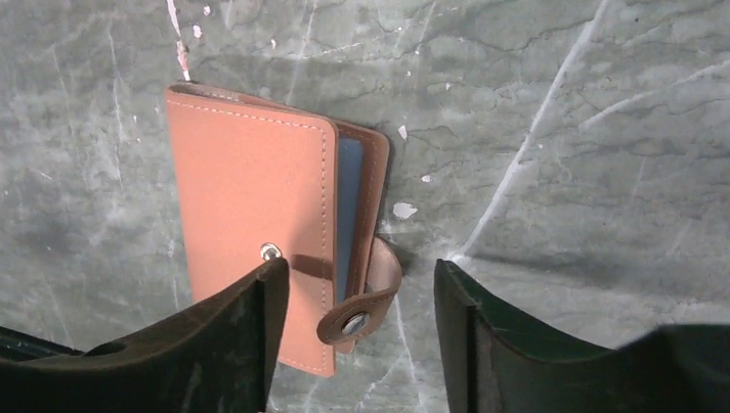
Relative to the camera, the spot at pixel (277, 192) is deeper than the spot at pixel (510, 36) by 22 mm.
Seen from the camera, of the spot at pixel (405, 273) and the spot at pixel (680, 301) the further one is the spot at pixel (405, 273).
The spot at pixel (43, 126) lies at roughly 210 mm from the camera.
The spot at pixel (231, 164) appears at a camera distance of 148 mm.
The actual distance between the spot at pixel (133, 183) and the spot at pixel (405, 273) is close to 131 mm.
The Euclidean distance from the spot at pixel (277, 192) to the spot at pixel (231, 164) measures 19 mm.
